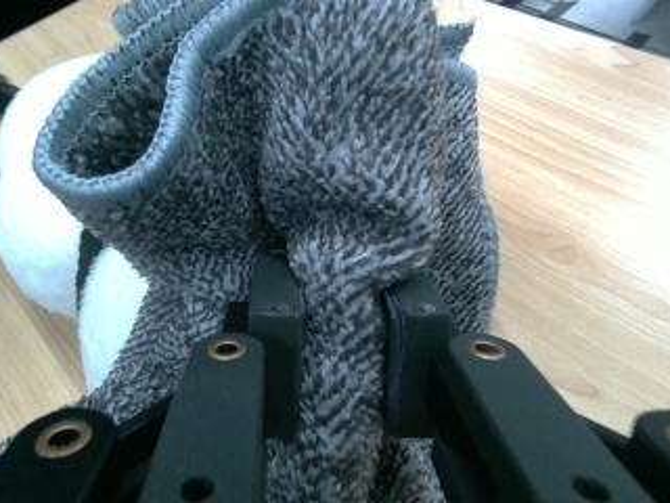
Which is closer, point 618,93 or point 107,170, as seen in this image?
point 107,170

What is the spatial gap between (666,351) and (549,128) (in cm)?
15.0

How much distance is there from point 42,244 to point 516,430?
0.180 m

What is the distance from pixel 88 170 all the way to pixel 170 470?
59 mm

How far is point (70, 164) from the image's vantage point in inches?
3.09

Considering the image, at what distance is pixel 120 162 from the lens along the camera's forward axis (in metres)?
0.085

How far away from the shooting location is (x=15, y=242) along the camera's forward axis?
0.173 meters

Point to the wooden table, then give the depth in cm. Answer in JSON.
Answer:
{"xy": [604, 210], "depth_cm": 26.6}

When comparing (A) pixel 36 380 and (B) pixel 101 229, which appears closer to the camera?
(B) pixel 101 229

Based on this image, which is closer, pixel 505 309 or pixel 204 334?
pixel 204 334

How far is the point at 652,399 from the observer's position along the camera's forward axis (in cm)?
20.9

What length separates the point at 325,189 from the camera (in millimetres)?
81

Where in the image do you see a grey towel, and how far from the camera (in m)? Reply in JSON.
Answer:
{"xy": [342, 179], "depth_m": 0.079}

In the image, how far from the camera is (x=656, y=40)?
1.379 metres

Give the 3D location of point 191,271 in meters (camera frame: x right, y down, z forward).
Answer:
(-0.030, 0.004, 0.092)

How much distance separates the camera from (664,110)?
0.309 metres

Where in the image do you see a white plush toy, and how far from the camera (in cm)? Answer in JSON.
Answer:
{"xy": [42, 252], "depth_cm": 17.0}

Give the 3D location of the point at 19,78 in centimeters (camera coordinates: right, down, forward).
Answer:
(-27.9, -15.3, 37.5)

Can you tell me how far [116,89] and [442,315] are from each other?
0.070 metres

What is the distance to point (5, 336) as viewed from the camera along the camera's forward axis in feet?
0.779
